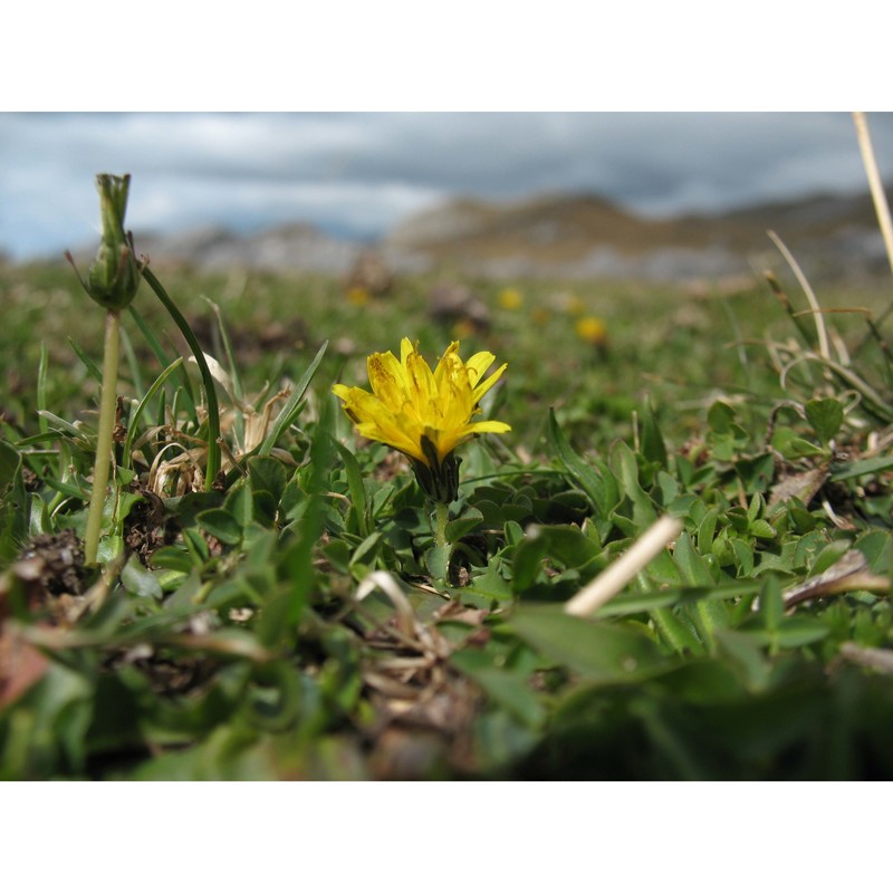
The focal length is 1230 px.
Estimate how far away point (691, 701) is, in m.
0.149
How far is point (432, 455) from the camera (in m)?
0.183
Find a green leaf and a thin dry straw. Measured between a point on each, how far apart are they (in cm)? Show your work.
Green leaf: pixel (587, 644), depth ≈ 15.4 cm
Thin dry straw: pixel (807, 293), depth ≈ 27.0 cm
Offset in the image plane ≈ 8.5 cm
Depth offset = 27.0 - 15.4 = 11.6 cm
Distance = √(offset in the image plane² + depth offset²) = √(8.5² + 11.6²) = 14.4 cm
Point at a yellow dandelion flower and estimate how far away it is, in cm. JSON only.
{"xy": [424, 410], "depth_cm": 18.3}
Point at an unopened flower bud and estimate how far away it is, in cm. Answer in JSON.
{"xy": [113, 249], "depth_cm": 16.4}
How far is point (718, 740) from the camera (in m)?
0.145
